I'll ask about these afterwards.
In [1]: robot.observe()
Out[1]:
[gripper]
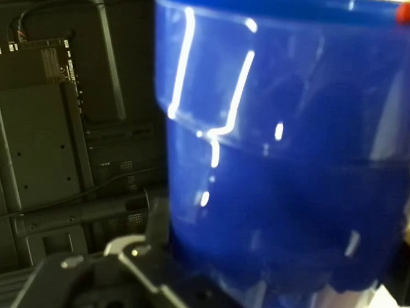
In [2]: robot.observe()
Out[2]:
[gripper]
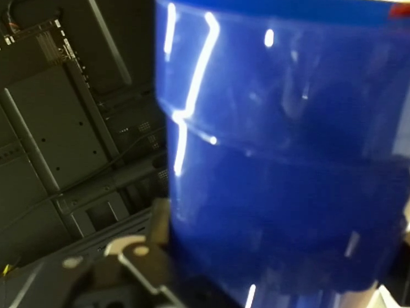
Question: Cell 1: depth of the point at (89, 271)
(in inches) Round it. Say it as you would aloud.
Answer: Four inches.

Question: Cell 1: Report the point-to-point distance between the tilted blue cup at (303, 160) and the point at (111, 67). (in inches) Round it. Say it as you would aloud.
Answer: Thirty-eight inches.

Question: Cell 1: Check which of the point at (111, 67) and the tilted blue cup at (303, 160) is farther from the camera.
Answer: The point at (111, 67).

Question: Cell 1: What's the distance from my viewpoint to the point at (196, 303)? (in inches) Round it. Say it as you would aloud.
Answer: Three inches.

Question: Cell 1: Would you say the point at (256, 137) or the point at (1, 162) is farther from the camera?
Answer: The point at (1, 162).

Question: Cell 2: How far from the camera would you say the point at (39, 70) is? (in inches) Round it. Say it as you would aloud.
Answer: Thirty-eight inches.

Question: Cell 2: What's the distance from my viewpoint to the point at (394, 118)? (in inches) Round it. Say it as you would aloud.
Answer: Three inches.

